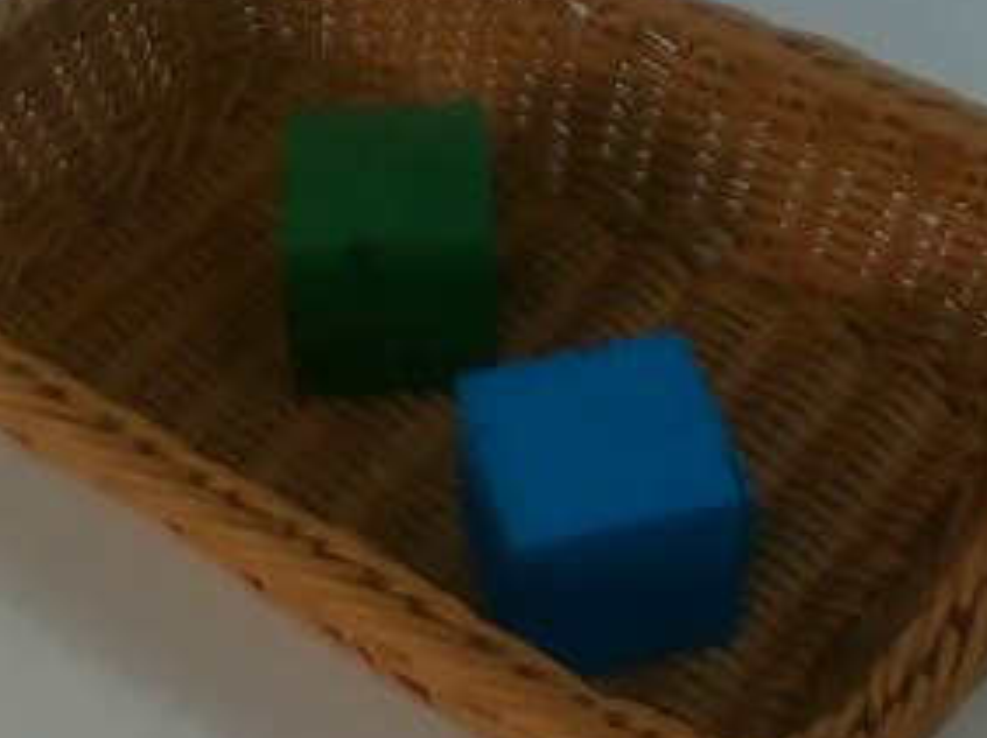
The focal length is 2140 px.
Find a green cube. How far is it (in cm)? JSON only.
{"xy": [390, 243], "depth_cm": 48.1}
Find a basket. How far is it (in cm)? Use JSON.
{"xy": [19, 400], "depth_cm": 45.5}
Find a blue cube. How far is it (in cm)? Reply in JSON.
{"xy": [607, 498], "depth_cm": 42.9}
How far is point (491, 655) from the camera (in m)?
0.405
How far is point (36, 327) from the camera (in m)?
0.540
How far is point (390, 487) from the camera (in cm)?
50.1
